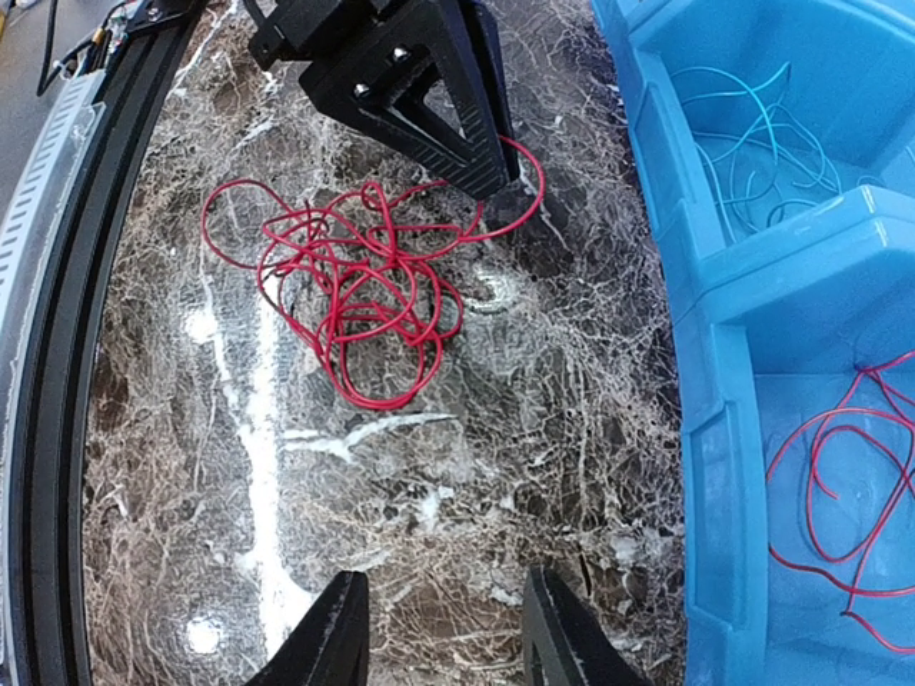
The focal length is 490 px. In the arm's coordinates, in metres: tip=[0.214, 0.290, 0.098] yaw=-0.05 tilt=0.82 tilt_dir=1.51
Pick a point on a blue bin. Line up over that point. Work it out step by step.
Blue bin: pixel (798, 303)
Spot straight below the gripper: (445, 564)
Error right in the picture ≈ 0.115 m
Error up in the picture ≈ 0.074 m
Picture right, in the arm's axes = (cos(yaw), sin(yaw)) = (cos(-0.05), sin(-0.05)) = (0.999, -0.050)
Picture up, in the arm's axes = (-sin(yaw), cos(yaw)) = (0.050, 0.999)
Move = error right * picture right + error up * picture up = 0.115 * (0.999, -0.050) + 0.074 * (0.050, 0.999) = (0.119, 0.068) m
Goal = tip + move = (0.214, 0.290) + (0.119, 0.068) = (0.333, 0.358) m
Distance to move = sqrt(0.119^2 + 0.068^2) = 0.137 m
Lined up to begin with (within 0.02 m)? 0.137 >= 0.02, so no
